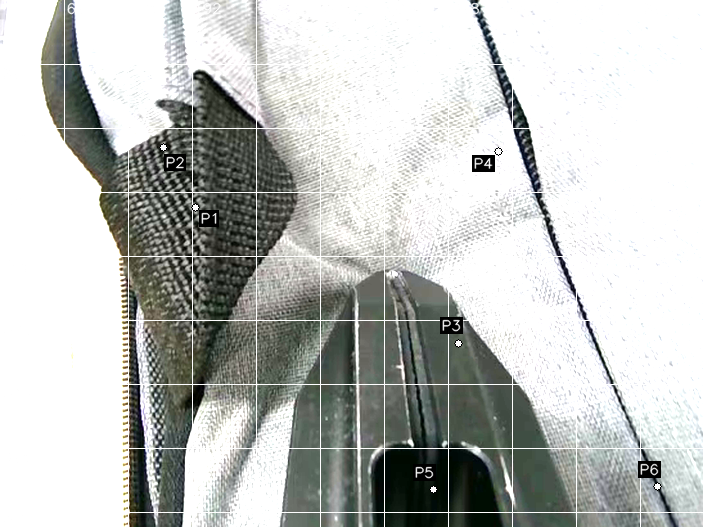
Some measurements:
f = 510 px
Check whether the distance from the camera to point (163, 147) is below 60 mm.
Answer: no
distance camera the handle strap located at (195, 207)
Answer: 68 mm
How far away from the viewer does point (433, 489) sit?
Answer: 61 mm
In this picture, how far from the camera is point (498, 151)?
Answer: 91 mm
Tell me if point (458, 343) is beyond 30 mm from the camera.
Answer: yes
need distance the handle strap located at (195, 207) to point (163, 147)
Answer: 13 mm
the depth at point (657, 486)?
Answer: 78 mm
